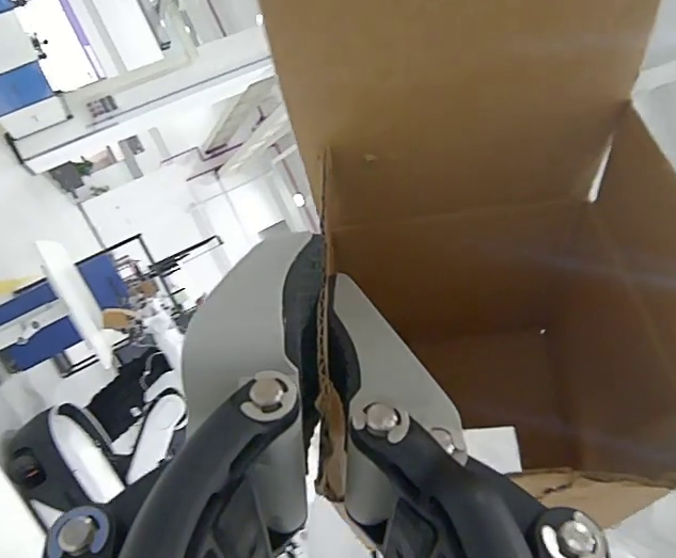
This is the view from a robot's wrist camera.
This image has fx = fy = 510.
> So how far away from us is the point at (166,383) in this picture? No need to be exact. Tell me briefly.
The depth of the point at (166,383) is 246 cm.
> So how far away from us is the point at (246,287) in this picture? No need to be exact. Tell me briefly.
Along the camera's viewing axis, the point at (246,287) is 11 cm out.
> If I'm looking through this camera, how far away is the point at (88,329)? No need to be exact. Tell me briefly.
Looking through the camera, the point at (88,329) is about 211 cm away.
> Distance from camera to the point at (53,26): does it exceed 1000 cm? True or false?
False.
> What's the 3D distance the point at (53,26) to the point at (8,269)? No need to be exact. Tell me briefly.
distance from the point at (53,26) to the point at (8,269) is roughly 390 cm
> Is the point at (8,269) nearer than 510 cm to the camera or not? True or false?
True.
